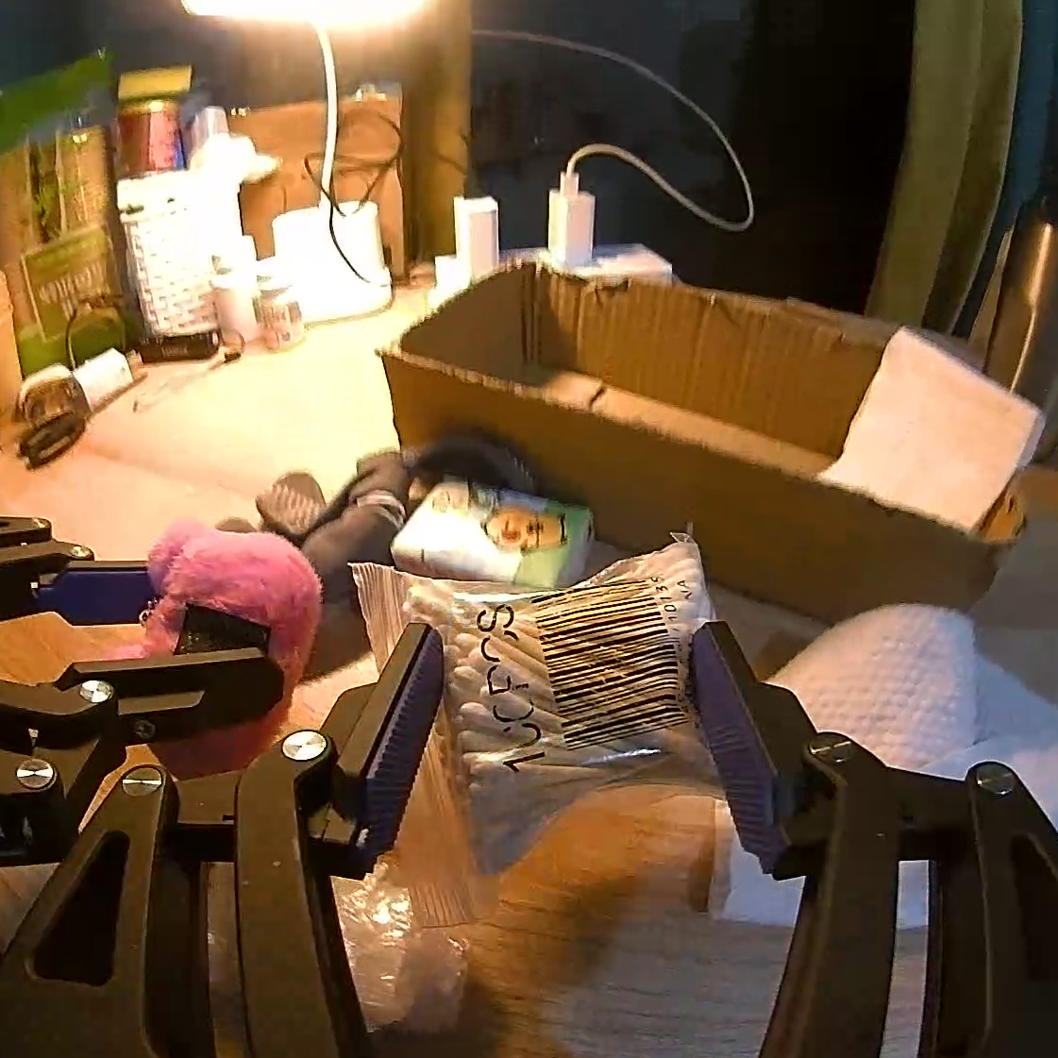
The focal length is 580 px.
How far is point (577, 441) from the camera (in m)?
0.21
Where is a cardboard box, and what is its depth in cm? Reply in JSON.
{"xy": [660, 407], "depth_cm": 31.9}
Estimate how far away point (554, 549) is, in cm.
20.5
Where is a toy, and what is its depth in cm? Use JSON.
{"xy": [256, 578], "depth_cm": 13.5}
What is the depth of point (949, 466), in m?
0.20
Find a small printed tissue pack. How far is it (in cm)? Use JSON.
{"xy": [466, 530], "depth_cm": 21.2}
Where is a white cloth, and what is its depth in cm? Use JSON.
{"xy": [901, 680], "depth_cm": 13.6}
